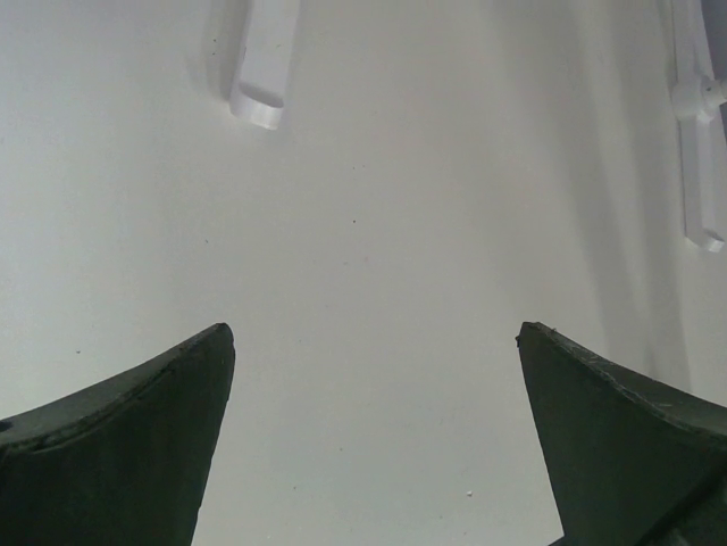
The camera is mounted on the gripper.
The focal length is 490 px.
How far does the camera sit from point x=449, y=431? That's 366 millimetres.
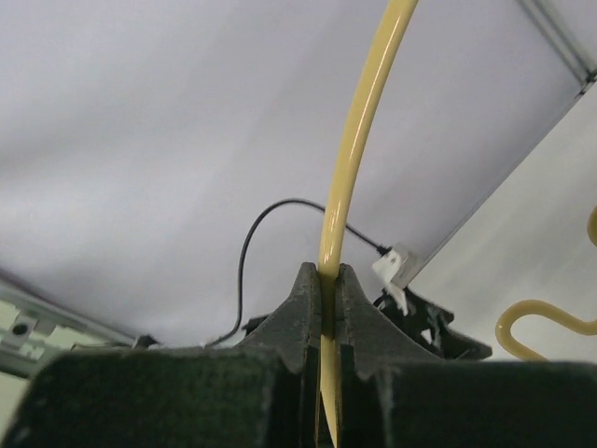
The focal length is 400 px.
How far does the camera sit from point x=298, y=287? That's 118 millimetres.
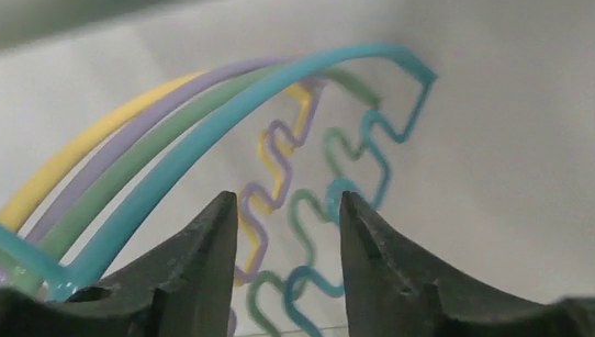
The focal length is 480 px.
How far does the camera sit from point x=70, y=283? That's 111 millimetres.
